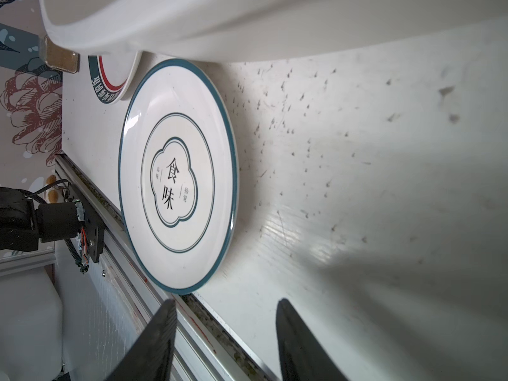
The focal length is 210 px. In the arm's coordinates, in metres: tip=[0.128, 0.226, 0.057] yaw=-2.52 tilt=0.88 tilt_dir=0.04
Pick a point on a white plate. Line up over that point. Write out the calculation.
White plate: pixel (176, 174)
Spot straight below the gripper: (281, 278)
Error right in the picture ≈ -0.098 m
Error up in the picture ≈ 0.059 m
Picture right, in the arm's axes = (cos(yaw), sin(yaw)) = (cos(-2.52), sin(-2.52)) = (-0.813, -0.582)
Picture up, in the arm's axes = (-sin(yaw), cos(yaw)) = (0.582, -0.813)
Move = error right × picture right + error up × picture up = -0.098 × (-0.813, -0.582) + 0.059 × (0.582, -0.813) = (0.114, 0.009) m
Goal = tip + move = (0.128, 0.226) + (0.114, 0.009) = (0.242, 0.235) m
Length of the move = √(0.114² + 0.009²) = 0.114 m
Lined up before the move (within 0.02 m)? 0.114 ≥ 0.02, so no
